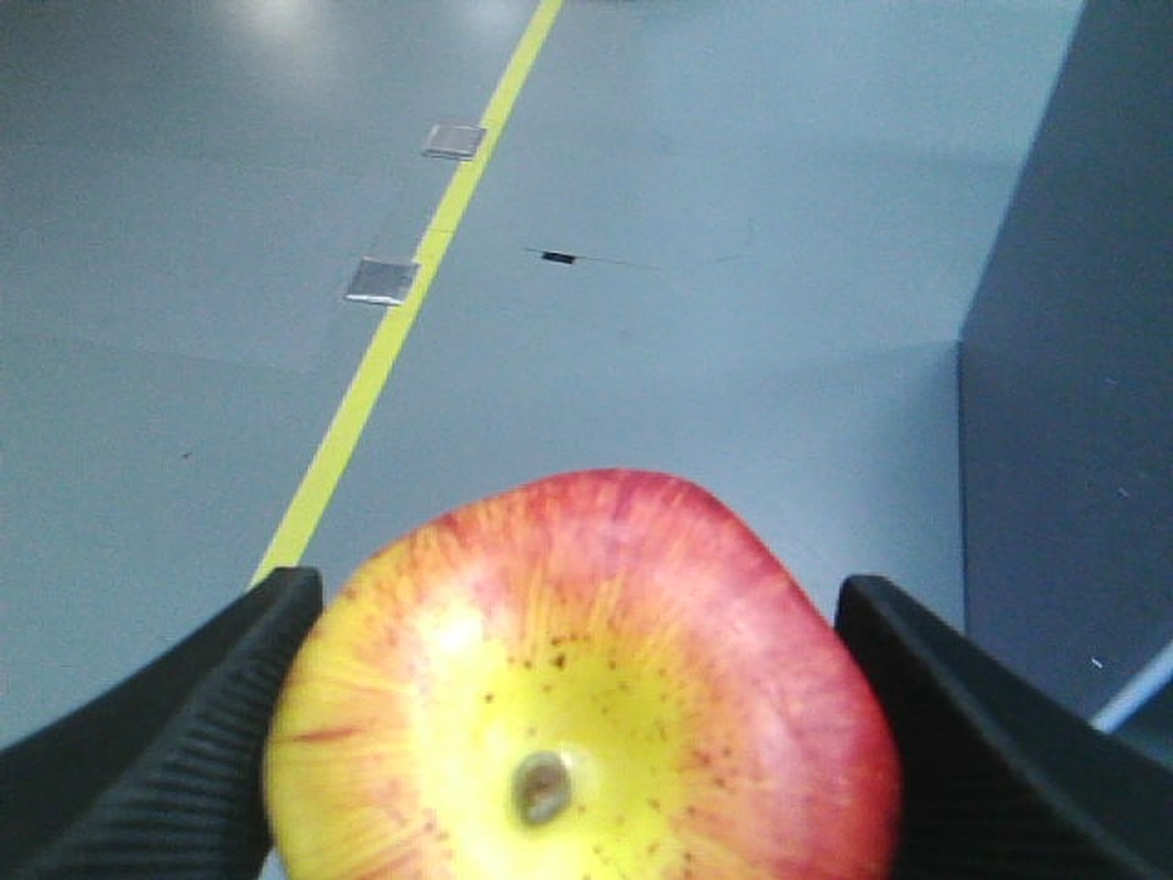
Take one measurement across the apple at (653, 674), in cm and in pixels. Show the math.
Real span ≈ 7.0 cm
Opposite edges: (288, 674), (862, 674)
Apparent span = 862 - 288 = 574 px
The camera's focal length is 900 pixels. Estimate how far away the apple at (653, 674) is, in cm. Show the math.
Depth = focal length * real span / apparent span = 900 * 7.0 / 574 = 11.0 cm
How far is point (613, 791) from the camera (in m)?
0.105
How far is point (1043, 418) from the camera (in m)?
1.031
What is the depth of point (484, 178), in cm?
190.7
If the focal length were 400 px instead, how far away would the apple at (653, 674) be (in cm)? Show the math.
Depth = focal length * real span / apparent span = 400 * 7.0 / 574 = 4.9 cm
